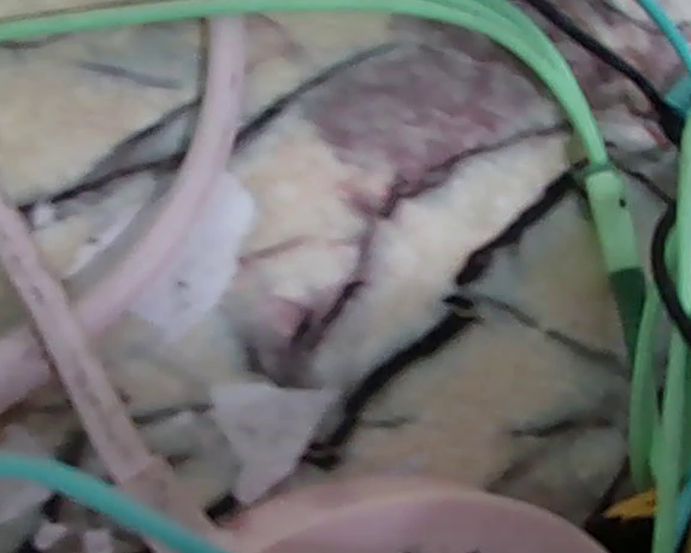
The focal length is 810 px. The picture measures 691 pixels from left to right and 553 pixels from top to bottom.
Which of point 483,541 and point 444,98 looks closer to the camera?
point 483,541

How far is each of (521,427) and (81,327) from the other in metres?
0.085

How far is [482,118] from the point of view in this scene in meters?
0.161

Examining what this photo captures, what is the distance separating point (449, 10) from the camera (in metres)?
0.158

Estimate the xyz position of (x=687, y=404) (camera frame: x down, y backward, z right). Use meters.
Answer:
(0.022, -0.131, 0.062)

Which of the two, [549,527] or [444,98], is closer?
[549,527]

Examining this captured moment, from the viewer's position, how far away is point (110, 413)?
0.430 feet

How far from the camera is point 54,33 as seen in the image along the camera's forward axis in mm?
144

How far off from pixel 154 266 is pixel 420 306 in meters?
0.050

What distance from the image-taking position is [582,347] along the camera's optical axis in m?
0.159

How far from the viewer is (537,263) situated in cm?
15.9

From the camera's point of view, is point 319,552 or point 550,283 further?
point 550,283

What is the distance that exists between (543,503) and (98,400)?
8.8 centimetres

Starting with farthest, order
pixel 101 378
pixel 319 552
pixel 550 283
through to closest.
pixel 550 283 → pixel 101 378 → pixel 319 552

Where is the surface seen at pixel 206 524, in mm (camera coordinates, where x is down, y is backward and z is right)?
(43, -133, -23)

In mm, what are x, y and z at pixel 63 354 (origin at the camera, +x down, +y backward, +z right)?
(13, -130, -48)

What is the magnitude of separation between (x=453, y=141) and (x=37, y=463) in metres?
0.099

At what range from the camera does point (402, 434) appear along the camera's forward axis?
0.485 feet

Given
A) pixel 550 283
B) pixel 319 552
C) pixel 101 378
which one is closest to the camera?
pixel 319 552

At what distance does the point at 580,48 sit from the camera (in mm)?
170

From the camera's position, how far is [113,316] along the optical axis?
13.9cm

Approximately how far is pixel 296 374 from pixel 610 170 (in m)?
0.078

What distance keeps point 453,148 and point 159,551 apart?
0.094 m
